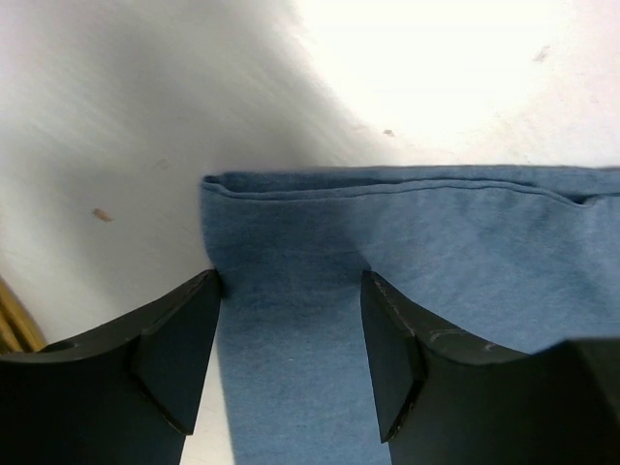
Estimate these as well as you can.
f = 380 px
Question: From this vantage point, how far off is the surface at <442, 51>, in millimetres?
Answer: Relative to the camera, the surface at <442, 51> sits at a depth of 114 mm.

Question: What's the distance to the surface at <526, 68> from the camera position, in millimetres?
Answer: The surface at <526, 68> is at a depth of 120 mm.

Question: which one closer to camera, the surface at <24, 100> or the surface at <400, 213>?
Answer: Out of the surface at <24, 100> and the surface at <400, 213>, closest to the camera is the surface at <24, 100>.

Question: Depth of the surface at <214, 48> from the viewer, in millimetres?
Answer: The surface at <214, 48> appears at a camera distance of 107 mm.

